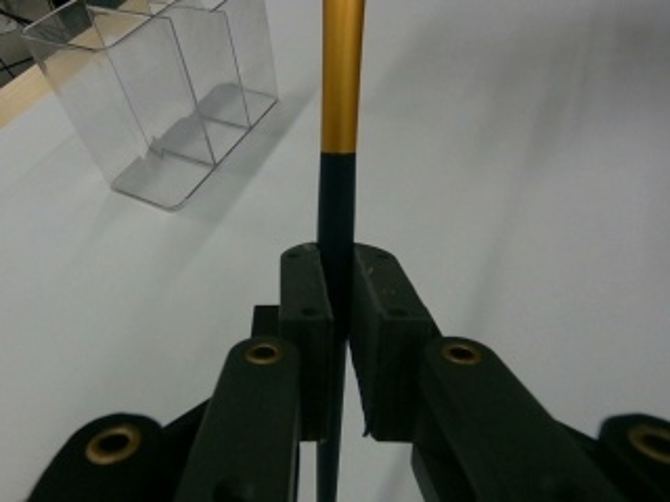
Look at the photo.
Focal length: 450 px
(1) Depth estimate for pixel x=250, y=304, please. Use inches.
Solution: 8.7
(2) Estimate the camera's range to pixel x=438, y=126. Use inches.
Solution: 11.9
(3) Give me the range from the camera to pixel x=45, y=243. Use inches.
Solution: 9.9
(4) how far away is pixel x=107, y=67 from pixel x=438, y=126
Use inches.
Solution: 8.0
